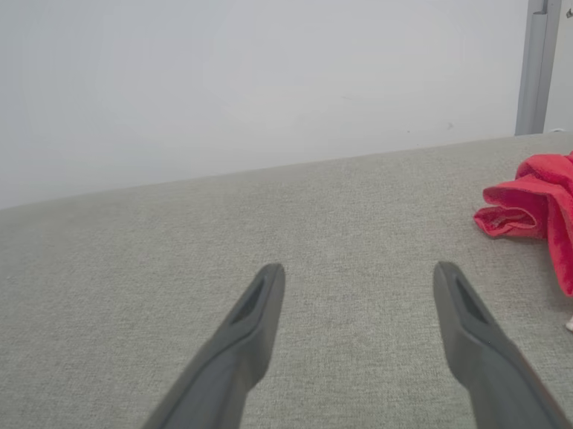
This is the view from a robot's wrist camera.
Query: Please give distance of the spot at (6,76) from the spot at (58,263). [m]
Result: 0.429 m
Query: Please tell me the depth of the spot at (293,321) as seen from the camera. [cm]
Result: 23.6 cm
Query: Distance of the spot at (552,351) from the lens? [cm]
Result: 17.1 cm
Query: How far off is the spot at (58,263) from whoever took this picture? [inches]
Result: 15.1 in
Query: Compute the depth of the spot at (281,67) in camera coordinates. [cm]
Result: 56.7 cm
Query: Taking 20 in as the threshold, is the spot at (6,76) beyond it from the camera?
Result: Yes
